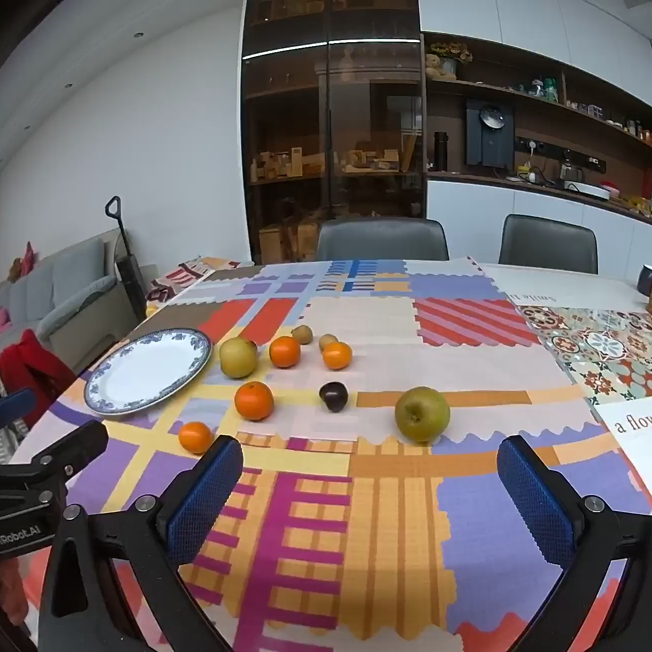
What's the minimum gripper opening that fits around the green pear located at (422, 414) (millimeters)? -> about 48 mm
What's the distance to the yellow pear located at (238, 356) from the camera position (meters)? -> about 0.332 m
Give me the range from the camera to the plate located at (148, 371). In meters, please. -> about 0.354 m
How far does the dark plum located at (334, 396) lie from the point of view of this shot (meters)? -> about 0.296 m
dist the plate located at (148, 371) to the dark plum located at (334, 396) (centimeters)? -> about 28.5 cm
